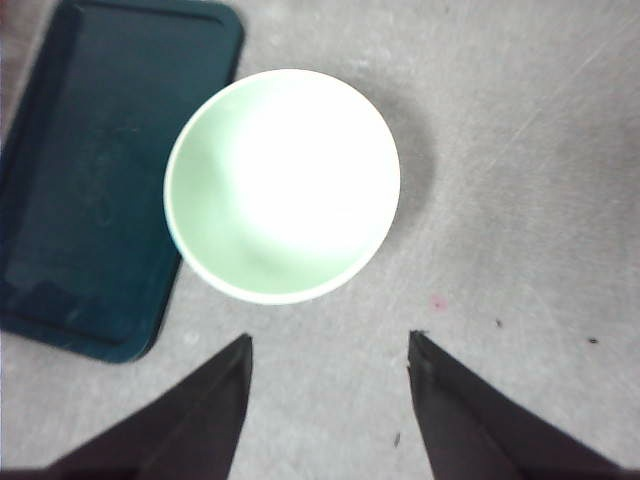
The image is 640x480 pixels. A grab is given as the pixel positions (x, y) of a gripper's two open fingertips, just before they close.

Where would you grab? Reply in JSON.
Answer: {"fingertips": [[194, 277], [238, 238]]}

